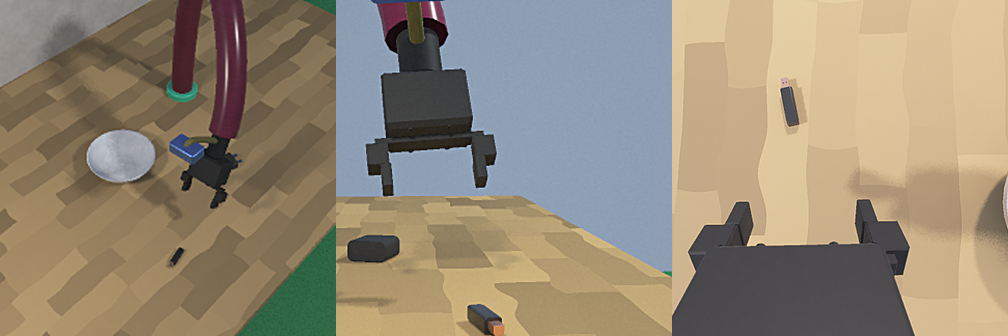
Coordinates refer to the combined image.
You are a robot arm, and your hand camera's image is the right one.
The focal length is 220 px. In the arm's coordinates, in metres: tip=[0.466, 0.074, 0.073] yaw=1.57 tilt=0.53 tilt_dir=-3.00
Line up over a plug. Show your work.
Plug: pixel (789, 103)
Going straight down, the gripper lands at: (816, 199)
Gap right in the picture ≈ -0.026 m
Gap up in the picture ≈ 0.107 m
Picture right, in the arm's axes = (cos(yaw), sin(yaw)) = (cos(1.57), sin(1.57)) = (0.001, 1.000)
Picture up, in the arm's axes = (-sin(yaw), cos(yaw)) = (-1.000, 0.001)
Move = gap right × picture right + gap up × picture up = -0.026 × (0.001, 1.000) + 0.107 × (-1.000, 0.001) = (-0.107, -0.026) m
New position = tip + move = (0.466, 0.074) + (-0.107, -0.026) = (0.359, 0.048) m
Distance to move = √((-0.107)² + (-0.026)²) = 0.110 m
Lined up to begin with (within 0.02 m)? 0.110 ≥ 0.02, so no
